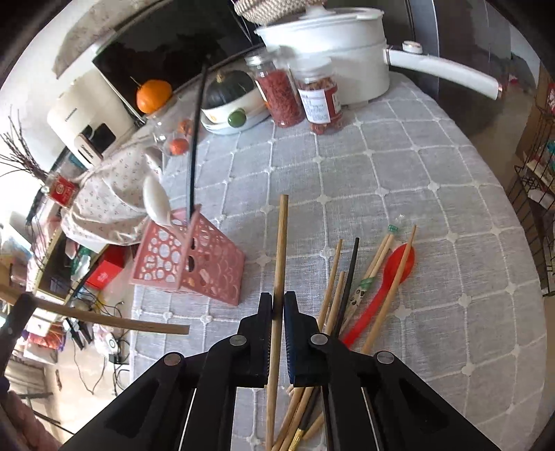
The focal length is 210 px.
Q1. Of the two, the surface at (238,88) and the surface at (215,279), which one is farther back?
A1. The surface at (238,88).

Q2. Quick sanity check: the surface at (346,184) more than 100 mm out from the camera?
A2. Yes.

Q3. is the camera less than 1000 mm away from the surface at (131,191)
A3. Yes.

Q4. Taking 350 mm as the threshold, is the surface at (378,188) beyond it from the camera?
A4. No.

Q5. What depth would a depth sensor at the camera report for the surface at (433,135) in mm?
A5. 228 mm.

